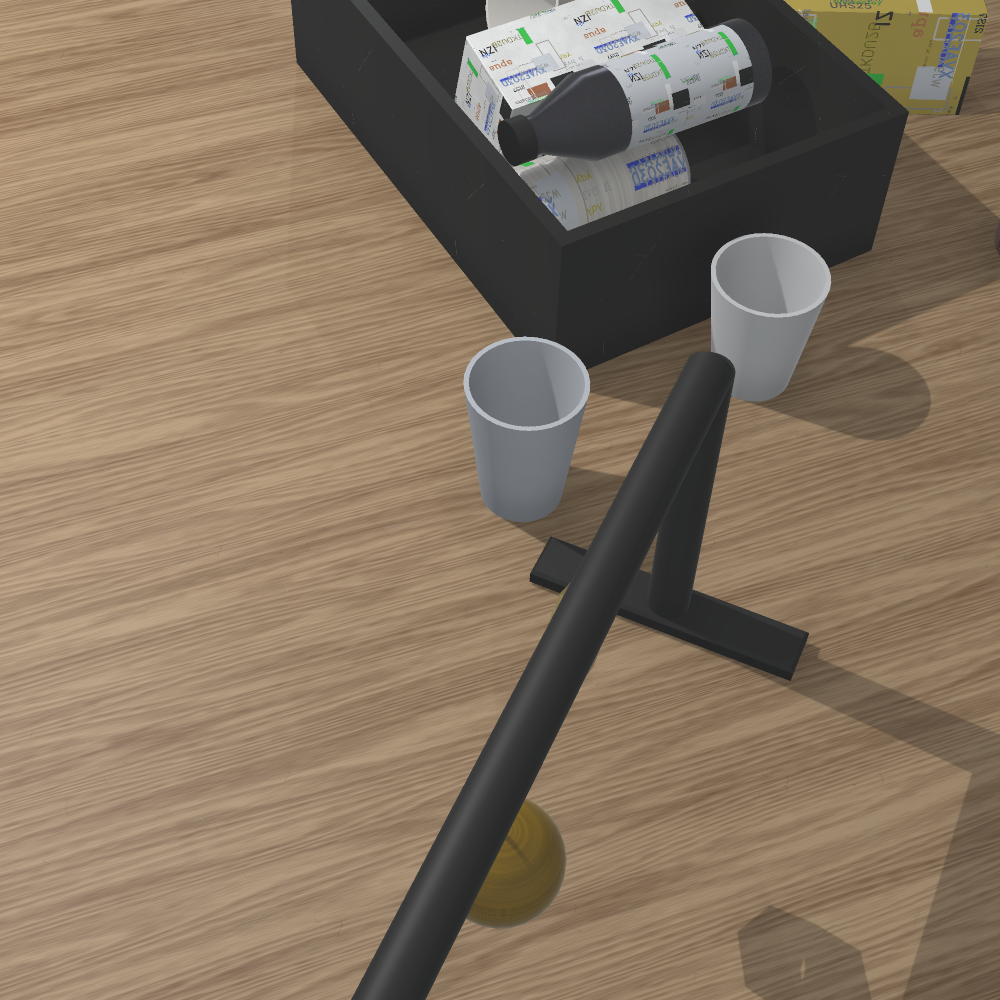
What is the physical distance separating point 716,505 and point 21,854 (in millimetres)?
446

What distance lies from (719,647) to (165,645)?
31.3cm

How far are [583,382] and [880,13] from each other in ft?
1.40

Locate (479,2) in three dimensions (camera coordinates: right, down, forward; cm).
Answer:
(-1.6, -39.4, 128.8)

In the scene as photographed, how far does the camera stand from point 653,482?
0.72m

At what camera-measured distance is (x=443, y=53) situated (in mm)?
1256

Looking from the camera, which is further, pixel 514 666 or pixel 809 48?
pixel 809 48

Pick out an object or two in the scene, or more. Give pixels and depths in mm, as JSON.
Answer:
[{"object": "bottle", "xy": [644, 96], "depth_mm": 1045}]

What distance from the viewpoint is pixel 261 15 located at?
1286mm

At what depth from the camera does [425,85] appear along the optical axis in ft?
3.43

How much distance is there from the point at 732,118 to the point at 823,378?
255 millimetres

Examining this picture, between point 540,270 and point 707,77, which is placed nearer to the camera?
point 540,270

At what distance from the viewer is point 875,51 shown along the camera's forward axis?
3.879 ft

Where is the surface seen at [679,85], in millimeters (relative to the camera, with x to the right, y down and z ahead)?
(116, -269, 1054)

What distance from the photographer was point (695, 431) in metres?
0.74

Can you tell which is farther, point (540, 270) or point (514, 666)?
point (540, 270)

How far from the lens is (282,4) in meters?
1.29

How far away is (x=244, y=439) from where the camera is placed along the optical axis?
101.5 cm
